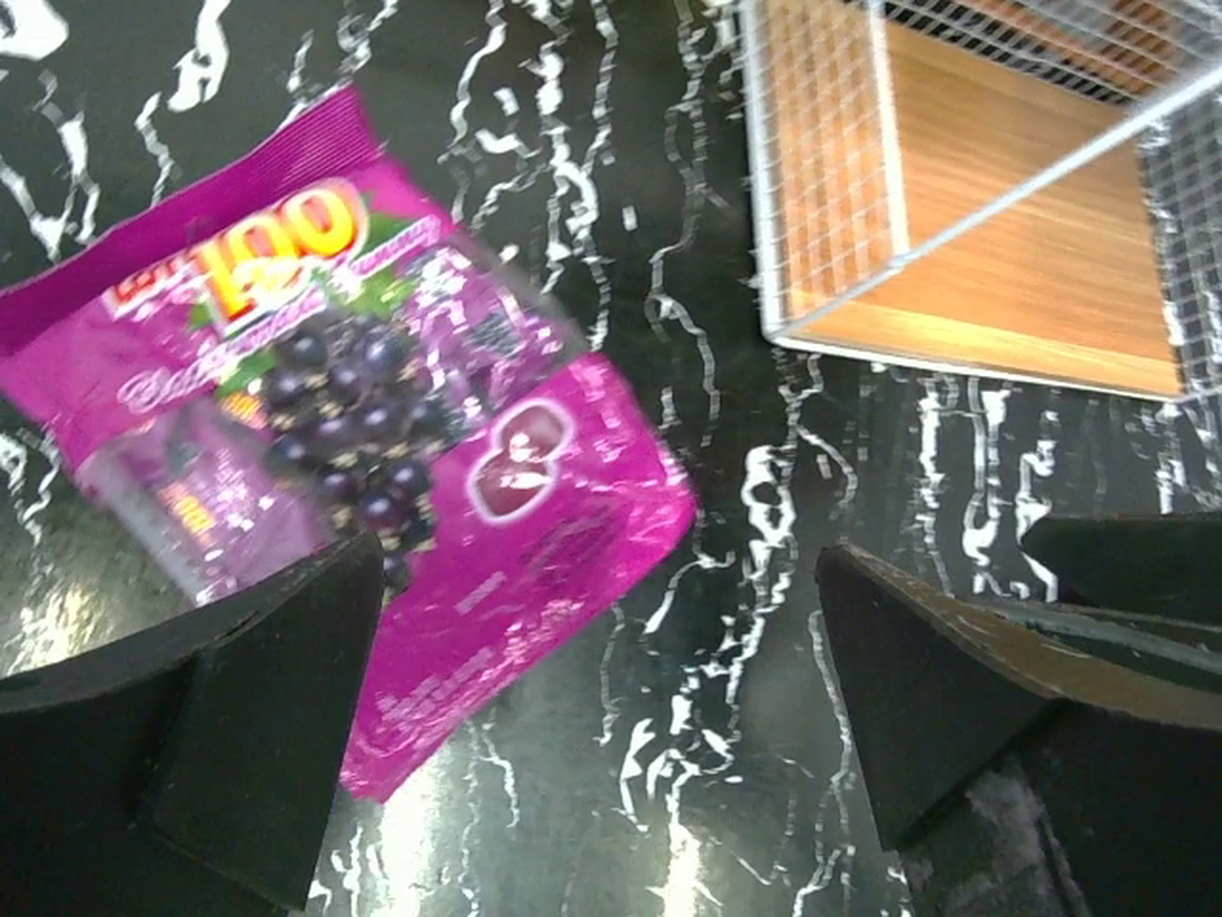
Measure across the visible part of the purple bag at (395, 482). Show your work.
Physical size ≈ 16.4 cm
Edges: (153, 209), (546, 651)
Apparent size = sqrt((546 - 153)^2 + (651 - 209)^2) = 591 px
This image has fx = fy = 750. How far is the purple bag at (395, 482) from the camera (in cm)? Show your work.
Depth = focal length * physical size / apparent size = 750 * 16.4 / 591 = 20.8 cm
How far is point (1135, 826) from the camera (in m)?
0.064
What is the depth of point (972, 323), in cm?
38.0
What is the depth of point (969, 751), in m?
0.091
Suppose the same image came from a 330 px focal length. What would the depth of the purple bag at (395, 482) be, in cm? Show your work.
Depth = focal length * physical size / apparent size = 330 * 16.4 / 591 = 9.2 cm
